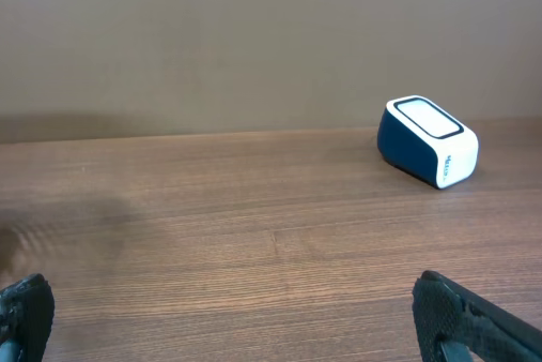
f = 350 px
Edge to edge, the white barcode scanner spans 0.137 m.
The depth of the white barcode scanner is 0.450 m.
